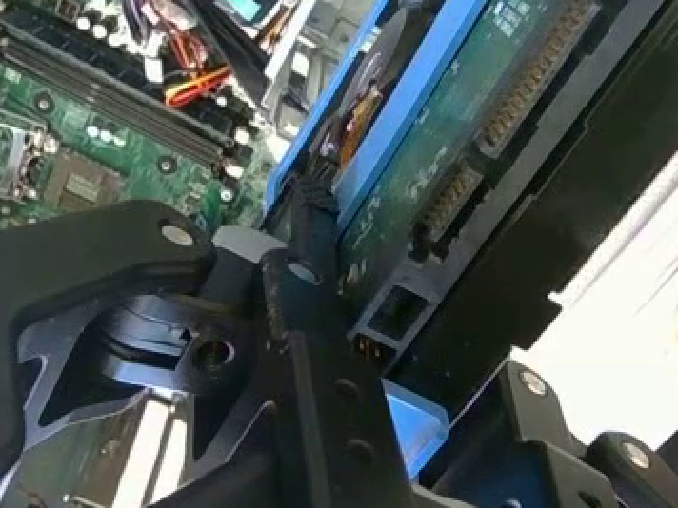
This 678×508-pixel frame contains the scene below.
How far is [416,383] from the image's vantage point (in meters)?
0.128

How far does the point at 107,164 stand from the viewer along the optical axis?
0.443m

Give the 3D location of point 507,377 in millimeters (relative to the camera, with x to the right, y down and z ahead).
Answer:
(27, 20, 120)

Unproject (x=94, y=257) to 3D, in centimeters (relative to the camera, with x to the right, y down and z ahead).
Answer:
(-3.1, 0.1, 9.4)

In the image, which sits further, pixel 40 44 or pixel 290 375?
pixel 40 44

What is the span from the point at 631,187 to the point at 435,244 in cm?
3.0

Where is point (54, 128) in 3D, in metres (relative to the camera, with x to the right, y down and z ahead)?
(-0.163, -0.072, 0.433)

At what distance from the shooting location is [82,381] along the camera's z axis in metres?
0.102

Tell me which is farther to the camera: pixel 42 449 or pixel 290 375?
pixel 42 449

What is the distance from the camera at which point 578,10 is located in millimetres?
104

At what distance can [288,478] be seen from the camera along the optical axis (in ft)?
0.252

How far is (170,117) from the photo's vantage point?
42.4 cm

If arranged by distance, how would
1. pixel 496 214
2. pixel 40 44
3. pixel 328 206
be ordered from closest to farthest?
pixel 496 214 → pixel 328 206 → pixel 40 44

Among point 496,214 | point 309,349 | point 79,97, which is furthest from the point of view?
point 79,97

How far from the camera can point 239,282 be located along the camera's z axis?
11.6cm

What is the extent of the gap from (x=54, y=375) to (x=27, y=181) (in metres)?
0.385

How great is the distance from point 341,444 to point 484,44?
0.246 feet

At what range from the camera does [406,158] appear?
0.447 ft

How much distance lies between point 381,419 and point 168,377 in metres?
0.035

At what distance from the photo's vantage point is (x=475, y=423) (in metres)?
0.118

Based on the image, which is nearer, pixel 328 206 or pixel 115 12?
pixel 328 206

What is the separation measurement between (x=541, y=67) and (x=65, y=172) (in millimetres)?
386

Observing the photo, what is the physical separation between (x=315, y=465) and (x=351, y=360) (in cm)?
2.3
